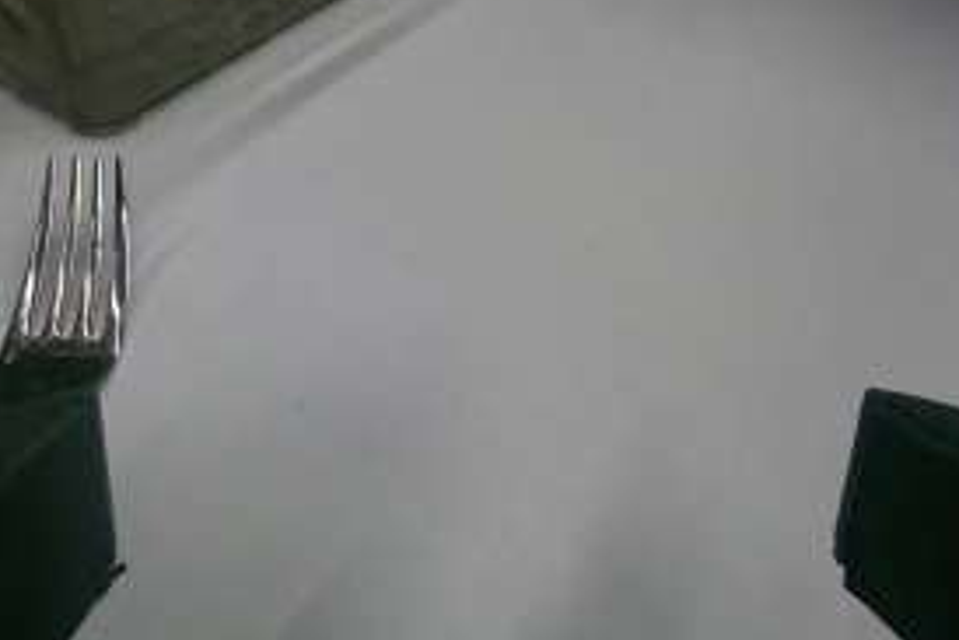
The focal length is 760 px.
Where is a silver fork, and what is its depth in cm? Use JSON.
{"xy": [64, 337], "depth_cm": 16.1}
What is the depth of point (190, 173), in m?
0.199
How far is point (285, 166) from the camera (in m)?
0.204
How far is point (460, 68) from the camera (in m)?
0.242
